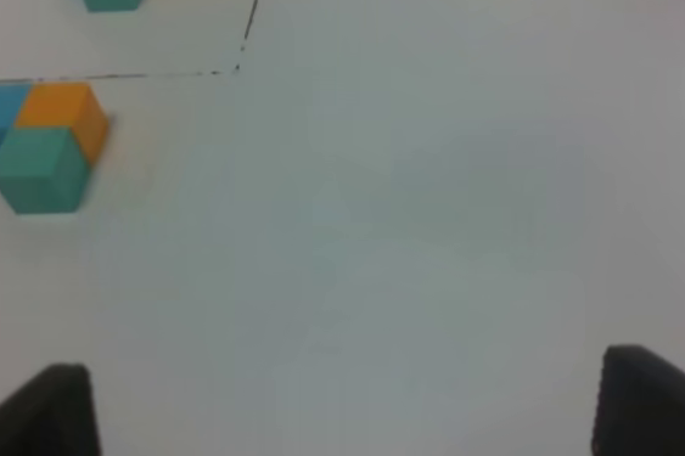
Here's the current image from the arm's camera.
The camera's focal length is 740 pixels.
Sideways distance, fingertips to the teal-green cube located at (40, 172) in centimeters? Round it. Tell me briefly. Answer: 16 cm to the left, more or less.
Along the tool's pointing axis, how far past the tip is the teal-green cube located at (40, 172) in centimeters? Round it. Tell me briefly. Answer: The teal-green cube located at (40, 172) is 33 cm ahead.
